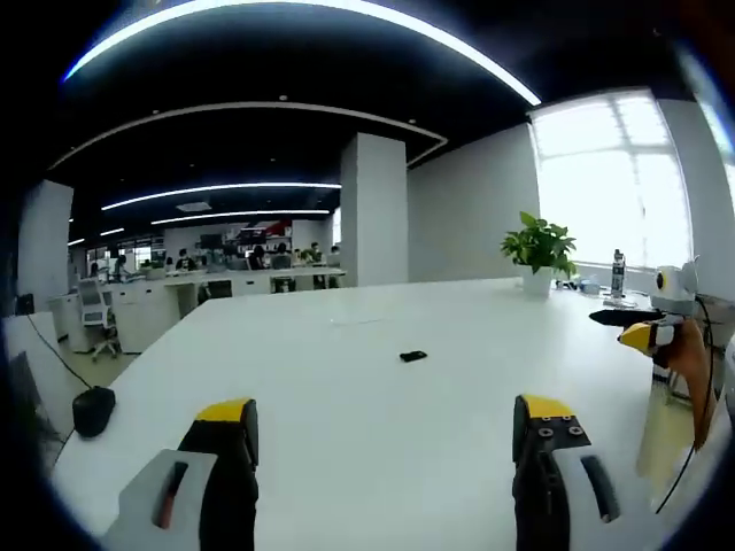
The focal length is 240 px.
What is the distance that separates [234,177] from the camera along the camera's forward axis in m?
3.854

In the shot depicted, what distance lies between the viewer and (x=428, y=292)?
995mm

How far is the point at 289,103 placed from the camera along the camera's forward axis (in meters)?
2.105

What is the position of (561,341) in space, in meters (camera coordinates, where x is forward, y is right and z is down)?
(0.377, 0.367, 0.106)

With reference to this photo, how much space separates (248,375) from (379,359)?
0.657 feet

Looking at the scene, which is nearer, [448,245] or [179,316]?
[179,316]

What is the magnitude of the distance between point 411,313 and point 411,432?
460 mm

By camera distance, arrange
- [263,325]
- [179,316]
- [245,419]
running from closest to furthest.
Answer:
[245,419], [263,325], [179,316]

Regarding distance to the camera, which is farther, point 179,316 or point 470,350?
point 179,316

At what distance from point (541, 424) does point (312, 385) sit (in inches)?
10.74

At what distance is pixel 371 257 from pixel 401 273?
50.3 cm

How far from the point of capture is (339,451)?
0.170 m

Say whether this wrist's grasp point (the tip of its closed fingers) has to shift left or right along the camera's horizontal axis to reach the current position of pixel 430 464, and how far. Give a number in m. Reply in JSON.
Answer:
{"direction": "right", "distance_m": 0.044}

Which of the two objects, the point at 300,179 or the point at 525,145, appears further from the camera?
the point at 300,179

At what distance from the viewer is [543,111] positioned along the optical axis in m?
1.686

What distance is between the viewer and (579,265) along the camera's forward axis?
5.548 feet

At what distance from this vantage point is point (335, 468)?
14.8 centimetres

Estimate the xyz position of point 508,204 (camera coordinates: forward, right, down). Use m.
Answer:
(2.468, 1.552, -0.992)

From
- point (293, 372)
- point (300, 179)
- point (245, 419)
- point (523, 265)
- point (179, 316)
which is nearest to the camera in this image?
point (245, 419)

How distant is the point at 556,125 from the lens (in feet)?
5.354

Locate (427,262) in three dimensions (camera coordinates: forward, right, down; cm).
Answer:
(398.6, 83.9, -43.5)

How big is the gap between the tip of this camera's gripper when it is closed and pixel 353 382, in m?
0.189

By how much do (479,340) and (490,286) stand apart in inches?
32.20

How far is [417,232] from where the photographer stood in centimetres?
420.4

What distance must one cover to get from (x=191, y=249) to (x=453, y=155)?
234.38 inches

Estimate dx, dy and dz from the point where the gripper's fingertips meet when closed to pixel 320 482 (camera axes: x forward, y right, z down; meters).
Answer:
(0.007, -0.039, 0.091)

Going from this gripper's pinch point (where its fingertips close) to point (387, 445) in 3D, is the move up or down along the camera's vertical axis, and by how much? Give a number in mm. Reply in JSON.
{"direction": "down", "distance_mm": 86}
